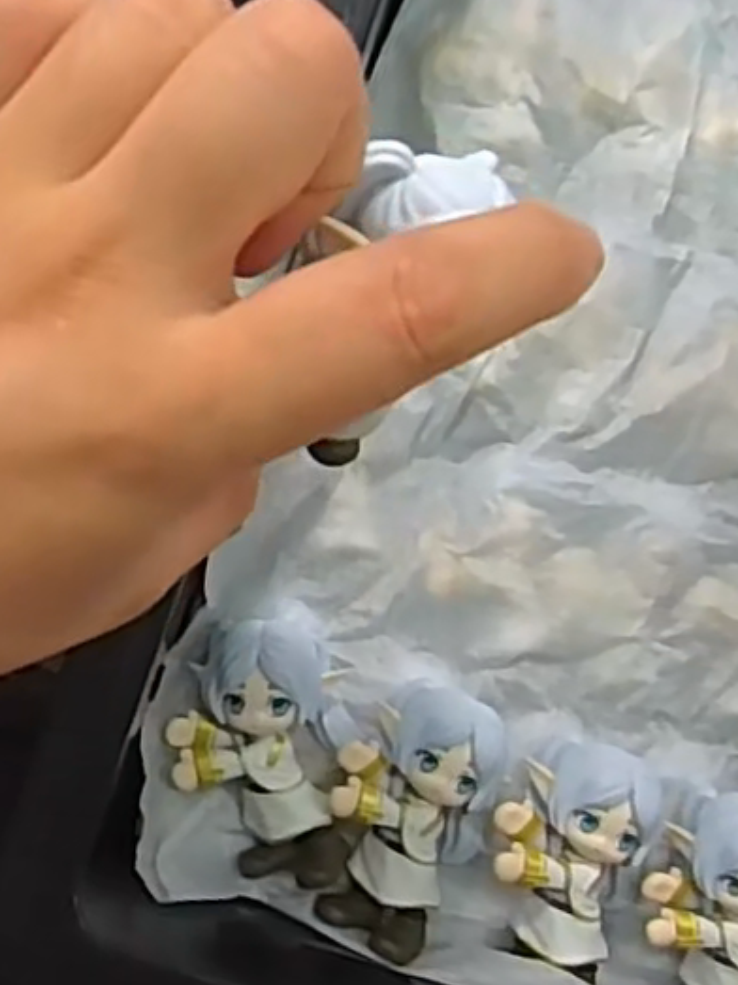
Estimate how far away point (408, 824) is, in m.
0.262
